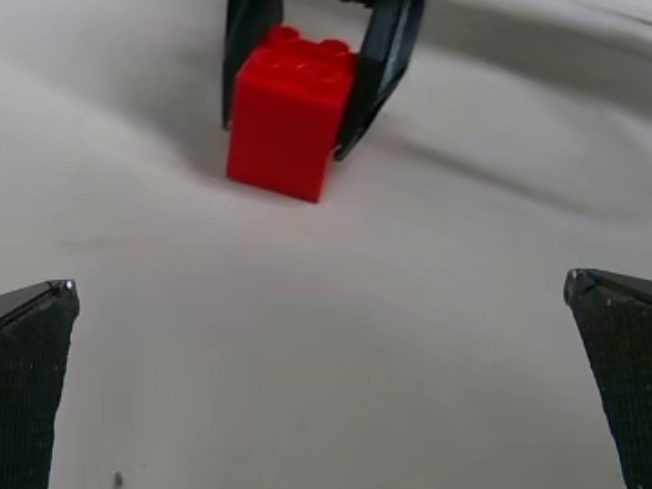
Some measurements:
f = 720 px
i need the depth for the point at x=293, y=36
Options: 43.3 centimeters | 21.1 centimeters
21.1 centimeters
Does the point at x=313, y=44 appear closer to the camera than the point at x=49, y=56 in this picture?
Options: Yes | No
Yes
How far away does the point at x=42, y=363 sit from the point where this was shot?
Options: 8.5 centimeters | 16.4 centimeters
8.5 centimeters
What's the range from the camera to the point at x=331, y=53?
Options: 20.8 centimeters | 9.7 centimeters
20.8 centimeters
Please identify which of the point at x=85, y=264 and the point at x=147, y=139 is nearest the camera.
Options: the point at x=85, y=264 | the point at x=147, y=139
the point at x=85, y=264
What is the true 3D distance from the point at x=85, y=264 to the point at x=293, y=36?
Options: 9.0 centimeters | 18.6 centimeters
9.0 centimeters
